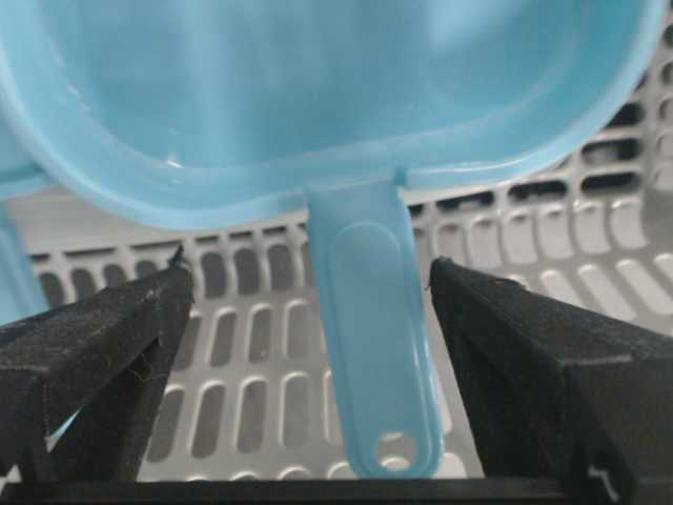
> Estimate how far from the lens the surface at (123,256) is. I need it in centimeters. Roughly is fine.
21 centimeters.
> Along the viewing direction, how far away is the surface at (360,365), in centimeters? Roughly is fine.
16 centimeters.
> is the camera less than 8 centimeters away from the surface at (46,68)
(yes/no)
No.
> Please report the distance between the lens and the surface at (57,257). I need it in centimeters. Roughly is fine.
20 centimeters.
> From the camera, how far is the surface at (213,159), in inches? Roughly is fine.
7 inches.
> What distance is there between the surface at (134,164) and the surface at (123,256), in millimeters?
51 millimeters.
